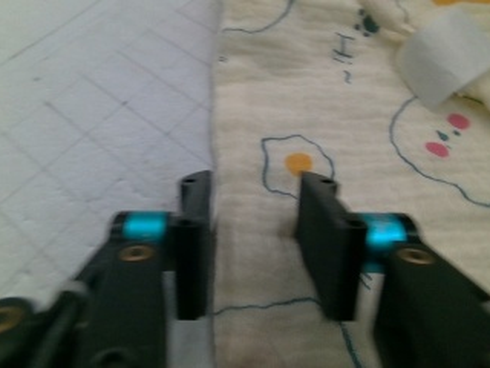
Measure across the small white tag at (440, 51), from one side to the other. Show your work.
Actual span: about 2.7 cm
Edges: (424, 28), (465, 85)
Span in pixels = sqrt((465 - 424)^2 + (85 - 28)^2) = 70 px
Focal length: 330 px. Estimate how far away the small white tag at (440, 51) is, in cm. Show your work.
Distance from the camera = focal length * actual span / span in pixels = 330 * 2.7 / 70 = 12.7 cm
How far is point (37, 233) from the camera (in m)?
0.109
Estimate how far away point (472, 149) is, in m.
0.123
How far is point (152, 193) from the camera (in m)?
0.119
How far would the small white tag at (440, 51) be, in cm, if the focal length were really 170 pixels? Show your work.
Distance from the camera = focal length * actual span / span in pixels = 170 * 2.7 / 70 = 6.6 cm
